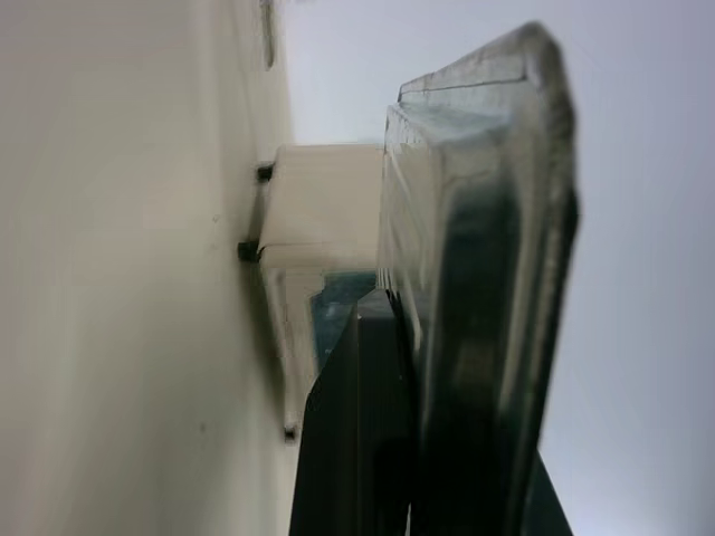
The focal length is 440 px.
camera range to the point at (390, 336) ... 7.0 cm
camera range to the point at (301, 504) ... 5.6 cm
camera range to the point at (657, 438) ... 76.6 cm
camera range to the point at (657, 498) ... 78.5 cm
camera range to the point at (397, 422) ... 6.1 cm
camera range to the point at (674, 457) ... 77.1 cm
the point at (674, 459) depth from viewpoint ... 77.2 cm
